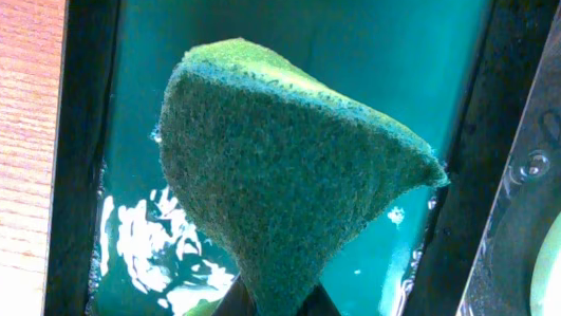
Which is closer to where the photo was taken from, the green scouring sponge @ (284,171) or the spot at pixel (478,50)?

the green scouring sponge @ (284,171)

